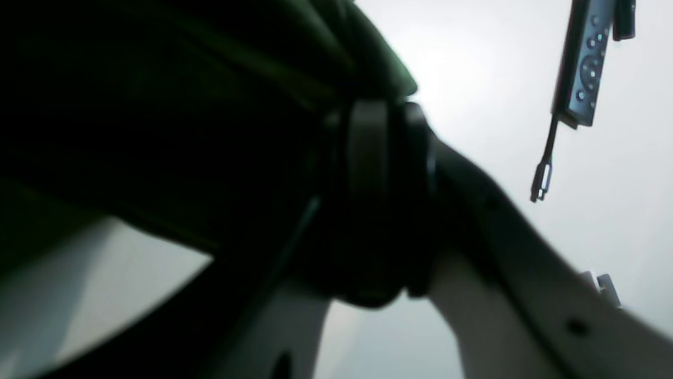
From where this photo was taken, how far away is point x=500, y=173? 305 millimetres.
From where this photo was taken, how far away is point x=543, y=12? 322 millimetres.
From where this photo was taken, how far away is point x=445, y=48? 274 millimetres.
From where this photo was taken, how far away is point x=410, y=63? 261 millimetres.
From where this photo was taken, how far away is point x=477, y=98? 291 millimetres.
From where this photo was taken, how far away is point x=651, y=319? 423 millimetres.
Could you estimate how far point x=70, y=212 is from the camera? 187 millimetres.
